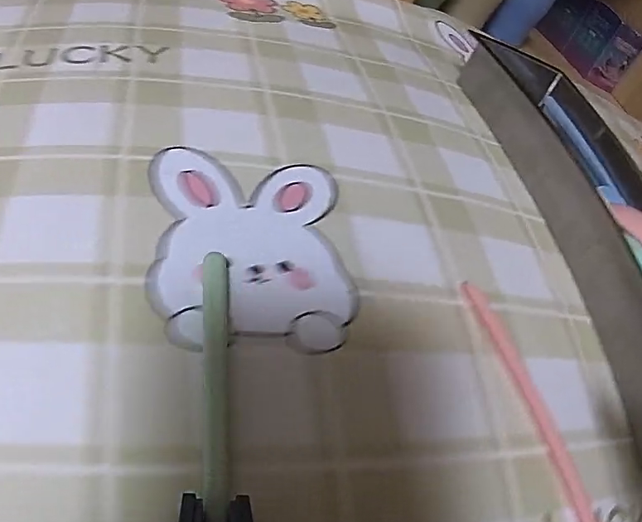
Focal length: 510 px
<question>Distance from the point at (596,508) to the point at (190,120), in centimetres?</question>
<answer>~23.3 cm</answer>
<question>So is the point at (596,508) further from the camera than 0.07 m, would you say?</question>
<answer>yes</answer>
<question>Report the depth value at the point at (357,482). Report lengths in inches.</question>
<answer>~5.4 in</answer>
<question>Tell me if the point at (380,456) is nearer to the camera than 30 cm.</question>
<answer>yes</answer>
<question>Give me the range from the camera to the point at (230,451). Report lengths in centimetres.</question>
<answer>~13.1 cm</answer>
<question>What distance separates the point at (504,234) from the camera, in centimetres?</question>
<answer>~24.1 cm</answer>
